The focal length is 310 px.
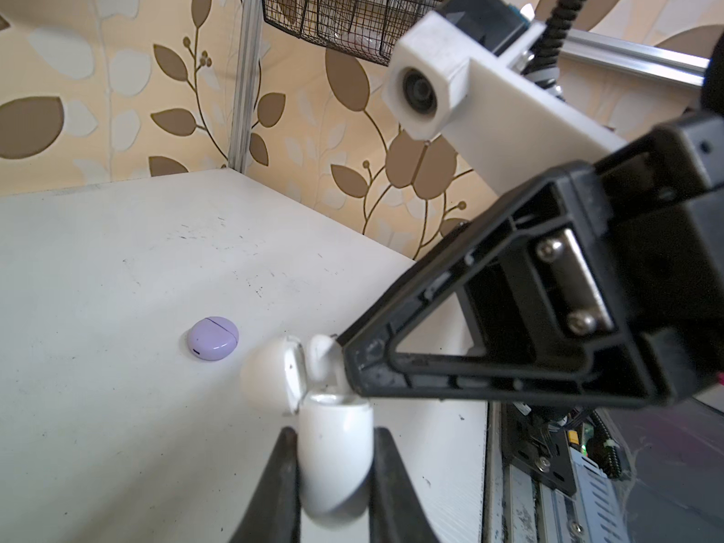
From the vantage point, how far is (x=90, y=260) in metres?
0.359

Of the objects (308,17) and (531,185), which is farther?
(308,17)

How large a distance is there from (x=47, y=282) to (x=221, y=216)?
11.05 inches

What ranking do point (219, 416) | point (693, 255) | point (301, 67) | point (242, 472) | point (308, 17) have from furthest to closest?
point (301, 67)
point (308, 17)
point (219, 416)
point (242, 472)
point (693, 255)

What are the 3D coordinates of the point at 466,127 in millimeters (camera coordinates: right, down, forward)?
(43, -56, 132)

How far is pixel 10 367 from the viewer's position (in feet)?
0.762

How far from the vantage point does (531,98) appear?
111 mm

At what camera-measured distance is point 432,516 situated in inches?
10.32

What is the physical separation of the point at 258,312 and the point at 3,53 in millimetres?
472

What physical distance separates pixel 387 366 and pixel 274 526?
0.161 ft

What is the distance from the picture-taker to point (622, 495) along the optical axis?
0.347 m

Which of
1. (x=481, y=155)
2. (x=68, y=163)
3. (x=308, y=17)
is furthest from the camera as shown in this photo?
(x=308, y=17)

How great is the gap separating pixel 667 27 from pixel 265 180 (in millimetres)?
803

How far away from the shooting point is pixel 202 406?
0.869ft

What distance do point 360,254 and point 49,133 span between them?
1.799 ft

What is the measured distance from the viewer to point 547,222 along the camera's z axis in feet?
0.305

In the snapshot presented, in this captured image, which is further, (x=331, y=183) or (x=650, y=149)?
(x=331, y=183)

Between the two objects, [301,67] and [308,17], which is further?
[301,67]

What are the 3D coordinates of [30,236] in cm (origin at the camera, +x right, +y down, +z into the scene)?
(-42.4, -4.2, 35.6)

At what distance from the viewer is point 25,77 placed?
0.394 metres

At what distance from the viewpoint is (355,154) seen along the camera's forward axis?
0.721 m

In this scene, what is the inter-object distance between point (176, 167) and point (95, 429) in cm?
60.6

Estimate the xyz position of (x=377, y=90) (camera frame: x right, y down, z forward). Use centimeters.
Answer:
(3.0, -36.1, 65.8)
